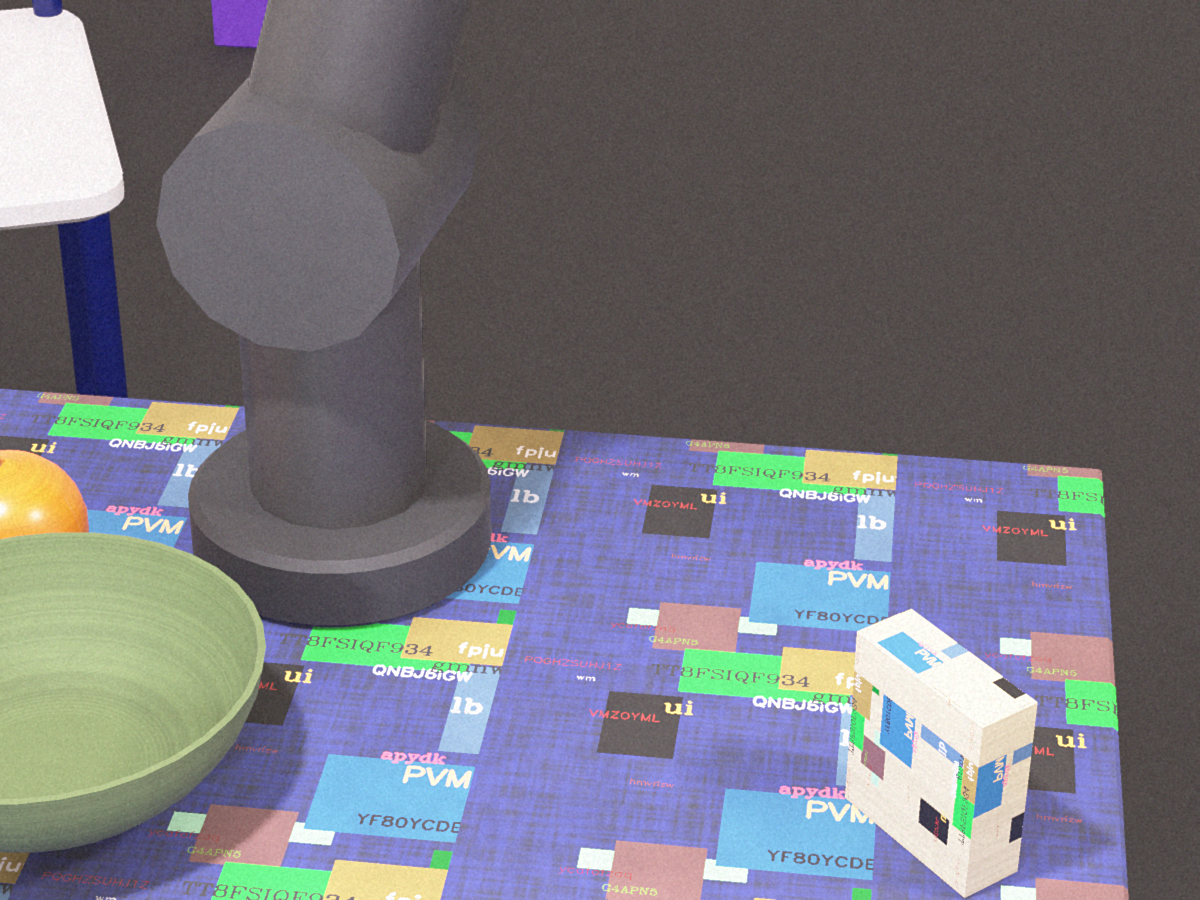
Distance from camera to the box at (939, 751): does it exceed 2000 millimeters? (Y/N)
N.

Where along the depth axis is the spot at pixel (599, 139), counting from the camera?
3390 millimeters.

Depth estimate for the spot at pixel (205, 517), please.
1156 millimeters.

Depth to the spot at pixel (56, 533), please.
1102 millimeters.

